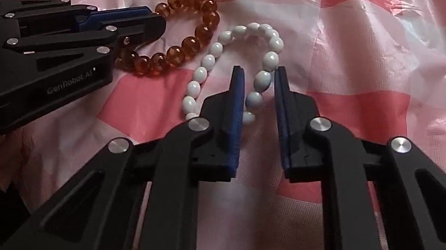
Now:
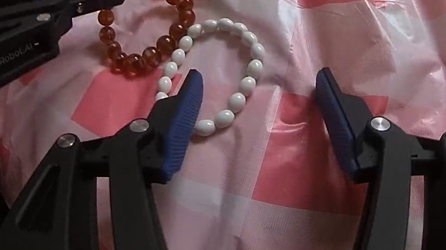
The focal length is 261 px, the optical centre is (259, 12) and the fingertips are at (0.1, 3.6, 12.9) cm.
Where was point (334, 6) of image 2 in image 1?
[354, 11]
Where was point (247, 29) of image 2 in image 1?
[272, 32]
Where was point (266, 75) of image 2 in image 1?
[292, 75]
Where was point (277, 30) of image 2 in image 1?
[301, 32]
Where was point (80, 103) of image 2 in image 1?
[106, 104]
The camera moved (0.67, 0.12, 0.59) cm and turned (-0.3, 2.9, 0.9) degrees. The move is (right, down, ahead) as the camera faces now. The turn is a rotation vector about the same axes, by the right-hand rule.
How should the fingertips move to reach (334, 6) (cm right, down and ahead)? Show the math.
In image 1: (354, 11)
Lens distortion: small
Without the rotation = (354, 11) rotated by (0.3, -2.9, -0.9) degrees = (339, 8)
Parallax in x = 339 - 334 = 5 px, too small to triangulate
Depth by eye ~ 14.5 cm
Right of the camera = (x - centre x) * depth / focal length = (334 - 259) * 14.5 / 261 = 4.2 cm
Down from the camera = (y - centre y) * depth / focal length = (6 - 12) * 14.5 / 261 = -0.3 cm
From the fingertips = (right, down, depth) - fingertips = (4.2, -0.3, 14.5) - (0.1, 3.6, 12.9) = (4.1, -3.9, 1.6) cm
Between the fingers? no
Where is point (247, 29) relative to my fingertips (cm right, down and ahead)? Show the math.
In image 1: (272, 32)
Lens distortion: small
Without the rotation = (272, 32) rotated by (0.3, -2.9, -0.9) degrees = (259, 30)
Parallax in x = 259 - 247 = 12 px
Pixels from centre = 259 - 259 = 0 px
Depth = (focal length * move right - pixels from centre * move ahead) / parallax = (261 * 0.67 - 0 * 0.59) / 12 = (174.87 - 0) / 12 = 174.87 / 12 = 14.6 cm
Right of the camera = (x - centre x) * depth / focal length = (247 - 259) * 14.6 / 261 = -0.7 cm
Down from the camera = (y - centre y) * depth / focal length = (29 - 12) * 14.6 / 261 = 1.0 cm
From the fingertips = (right, down, depth) - fingertips = (-0.7, 1.0, 14.6) - (0.1, 3.6, 12.9) = (-0.8, -2.6, 1.7) cm
Between the fingers? no
